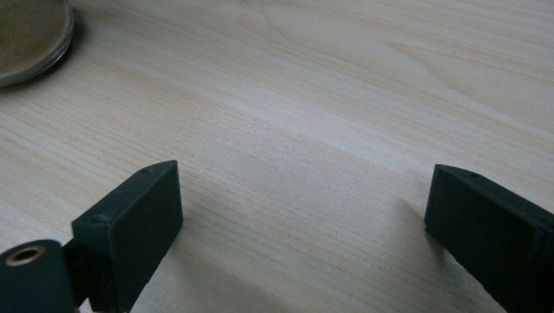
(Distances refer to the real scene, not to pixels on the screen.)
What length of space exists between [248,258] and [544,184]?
0.480 feet

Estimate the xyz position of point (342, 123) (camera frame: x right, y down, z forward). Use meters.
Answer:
(0.037, -0.018, 0.157)

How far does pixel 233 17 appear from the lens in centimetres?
20.2

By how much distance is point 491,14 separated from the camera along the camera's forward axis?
0.665ft

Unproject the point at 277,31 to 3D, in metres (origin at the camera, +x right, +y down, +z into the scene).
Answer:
(0.001, -0.085, 0.194)

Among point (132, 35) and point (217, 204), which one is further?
point (132, 35)

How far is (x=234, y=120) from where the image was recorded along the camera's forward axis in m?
0.158

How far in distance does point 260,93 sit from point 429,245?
0.117m

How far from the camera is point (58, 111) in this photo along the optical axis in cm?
16.3

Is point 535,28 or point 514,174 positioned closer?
point 514,174

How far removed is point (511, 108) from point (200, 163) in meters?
0.176

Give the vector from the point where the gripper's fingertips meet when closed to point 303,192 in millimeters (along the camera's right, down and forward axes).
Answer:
(4, 11, 25)

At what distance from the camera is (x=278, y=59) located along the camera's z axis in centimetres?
18.1

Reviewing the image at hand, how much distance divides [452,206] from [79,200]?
0.519ft

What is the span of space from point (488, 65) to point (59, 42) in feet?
0.876

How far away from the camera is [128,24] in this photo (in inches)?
7.90

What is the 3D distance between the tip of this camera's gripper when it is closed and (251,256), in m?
0.043

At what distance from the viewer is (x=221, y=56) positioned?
0.600 feet

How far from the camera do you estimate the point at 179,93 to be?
0.554 ft

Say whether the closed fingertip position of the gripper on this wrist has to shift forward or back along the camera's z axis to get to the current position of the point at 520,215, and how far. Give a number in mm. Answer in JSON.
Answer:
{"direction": "back", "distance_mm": 48}

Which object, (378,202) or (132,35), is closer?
(378,202)

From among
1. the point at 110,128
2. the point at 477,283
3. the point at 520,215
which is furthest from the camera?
the point at 110,128

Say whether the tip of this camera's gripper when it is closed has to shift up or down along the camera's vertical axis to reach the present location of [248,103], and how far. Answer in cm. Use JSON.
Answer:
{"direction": "up", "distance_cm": 3.7}

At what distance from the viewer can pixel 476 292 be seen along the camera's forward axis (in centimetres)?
11.4

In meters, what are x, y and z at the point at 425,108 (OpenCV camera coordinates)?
(0.084, -0.027, 0.161)

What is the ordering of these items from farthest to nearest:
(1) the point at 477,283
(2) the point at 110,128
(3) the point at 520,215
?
(2) the point at 110,128
(1) the point at 477,283
(3) the point at 520,215

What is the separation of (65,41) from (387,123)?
0.202 meters
